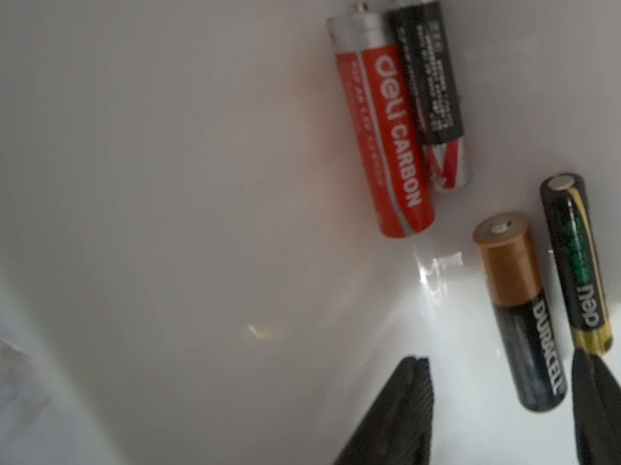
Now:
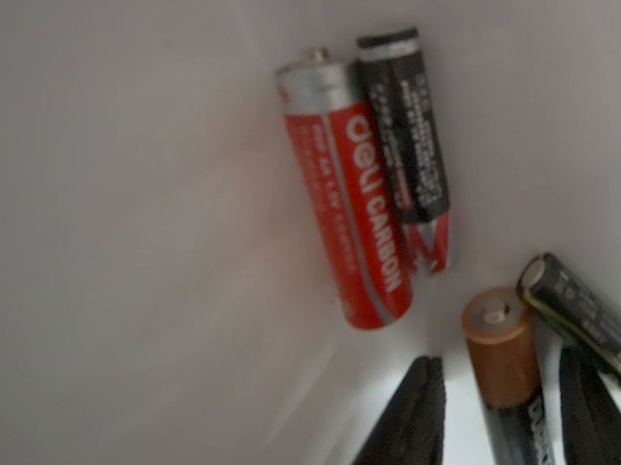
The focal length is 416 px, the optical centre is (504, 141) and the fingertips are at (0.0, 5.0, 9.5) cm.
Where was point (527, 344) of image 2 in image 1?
[527, 252]
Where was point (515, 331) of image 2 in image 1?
[515, 237]
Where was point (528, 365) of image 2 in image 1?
[530, 270]
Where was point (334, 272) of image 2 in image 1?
[369, 186]
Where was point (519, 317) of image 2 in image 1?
[519, 228]
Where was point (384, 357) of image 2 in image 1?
[412, 272]
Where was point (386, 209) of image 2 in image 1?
[408, 136]
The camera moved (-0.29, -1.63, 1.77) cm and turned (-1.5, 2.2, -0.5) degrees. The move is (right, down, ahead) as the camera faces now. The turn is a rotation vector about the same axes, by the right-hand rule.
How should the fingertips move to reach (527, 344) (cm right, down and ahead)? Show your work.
In image 1: (527, 252)
Lens distortion: small
Without the rotation = (527, 252) rotated by (1.5, -2.2, 0.5) degrees = (510, 240)
Shift in y = 240 - 344 = -104 px
Pixels from centre = 240 - 141 = 99 px
Depth = (focal length * move down - pixels from centre * move ahead) / shift = (416 * (-1.63) - 99 * 1.77) / (-104) = (-678.08 - 175.23) / (-104) = -853.31 / (-104) = 8.2 cm
Right of the camera ≈ 0.5 cm
Down from the camera ≈ 3.7 cm
Offset = (right, down, depth) - fingertips = (0.5, 3.7, 8.2) - (0.0, 5.0, 9.5) = (0.5, -1.3, -1.3) cm
Between the fingers? maybe
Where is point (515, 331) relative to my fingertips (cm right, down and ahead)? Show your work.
In image 1: (515, 237)
Lens distortion: small
Without the rotation = (515, 237) rotated by (1.5, -2.2, 0.5) degrees = (498, 226)
Shift in y = 226 - 331 = -105 px
Pixels from centre = 226 - 141 = 85 px
Depth = (focal length * move down - pixels from centre * move ahead) / shift = (416 * (-1.63) - 85 * 1.77) / (-105) = (-678.08 - 150.45) / (-105) = -828.53 / (-105) = 7.9 cm
Right of the camera ≈ 0.2 cm
Down from the camera ≈ 3.4 cm
Offset = (right, down, depth) - fingertips = (0.2, 3.4, 7.9) - (0.0, 5.0, 9.5) = (0.2, -1.6, -1.6) cm
Between the fingers? no
